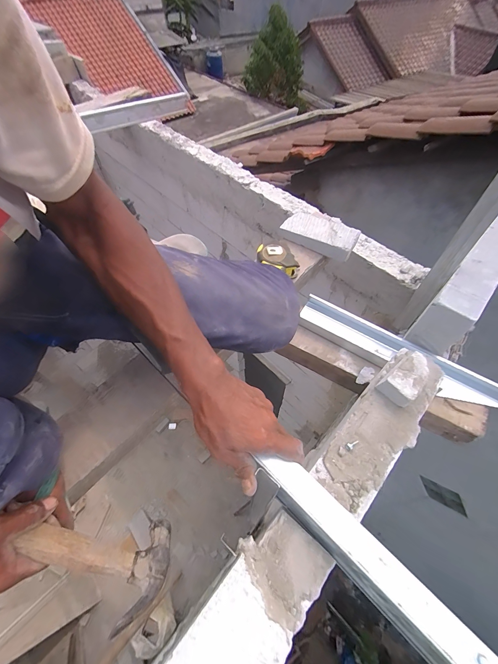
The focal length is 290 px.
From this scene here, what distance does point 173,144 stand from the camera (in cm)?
130.0

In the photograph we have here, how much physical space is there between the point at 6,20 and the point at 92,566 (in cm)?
51.4

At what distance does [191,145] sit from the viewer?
123.6 centimetres

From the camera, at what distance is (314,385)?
5.431ft

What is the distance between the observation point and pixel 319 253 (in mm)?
672

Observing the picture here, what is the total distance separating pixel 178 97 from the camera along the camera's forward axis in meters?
1.251

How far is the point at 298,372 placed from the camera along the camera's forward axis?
5.583 feet

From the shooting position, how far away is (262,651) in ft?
0.828

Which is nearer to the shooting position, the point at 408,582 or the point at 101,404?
the point at 408,582

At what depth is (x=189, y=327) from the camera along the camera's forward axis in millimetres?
338

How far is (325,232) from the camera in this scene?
25.52 inches

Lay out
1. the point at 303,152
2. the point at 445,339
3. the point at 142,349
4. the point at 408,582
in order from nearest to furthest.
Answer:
the point at 408,582
the point at 142,349
the point at 445,339
the point at 303,152

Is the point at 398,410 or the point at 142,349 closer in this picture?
the point at 398,410

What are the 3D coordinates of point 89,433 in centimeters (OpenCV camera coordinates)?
(-26.2, 16.5, 47.8)

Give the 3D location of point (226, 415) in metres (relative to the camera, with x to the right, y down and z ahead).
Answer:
(-0.026, 0.092, 0.328)

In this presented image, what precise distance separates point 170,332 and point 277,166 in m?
1.466

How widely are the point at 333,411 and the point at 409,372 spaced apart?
1274 mm

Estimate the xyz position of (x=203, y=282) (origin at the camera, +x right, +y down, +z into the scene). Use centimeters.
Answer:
(-6.2, -6.8, 39.1)

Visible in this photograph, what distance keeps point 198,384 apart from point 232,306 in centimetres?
11.9

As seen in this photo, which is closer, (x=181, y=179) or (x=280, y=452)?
(x=280, y=452)

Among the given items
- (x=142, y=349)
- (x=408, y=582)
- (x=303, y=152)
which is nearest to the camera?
(x=408, y=582)

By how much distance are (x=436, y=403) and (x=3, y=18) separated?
2.417ft

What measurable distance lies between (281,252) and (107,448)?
19.37 inches
